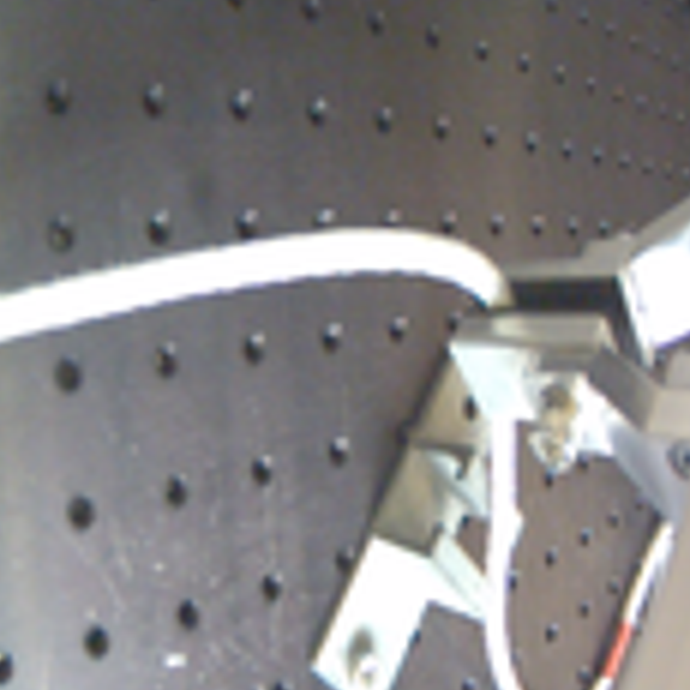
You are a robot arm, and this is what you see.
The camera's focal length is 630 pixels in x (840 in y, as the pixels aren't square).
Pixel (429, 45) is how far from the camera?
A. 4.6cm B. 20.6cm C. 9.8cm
B
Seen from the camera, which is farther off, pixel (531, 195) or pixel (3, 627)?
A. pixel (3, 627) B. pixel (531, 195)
B
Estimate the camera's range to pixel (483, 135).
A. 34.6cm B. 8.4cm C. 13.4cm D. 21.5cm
D
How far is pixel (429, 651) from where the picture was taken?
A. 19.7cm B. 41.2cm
A
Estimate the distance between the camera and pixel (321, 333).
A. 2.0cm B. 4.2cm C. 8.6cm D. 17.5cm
D
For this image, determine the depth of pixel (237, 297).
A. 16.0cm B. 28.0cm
A
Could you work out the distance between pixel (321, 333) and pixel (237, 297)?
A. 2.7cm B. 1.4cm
A
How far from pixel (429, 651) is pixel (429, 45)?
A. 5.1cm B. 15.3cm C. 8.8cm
B
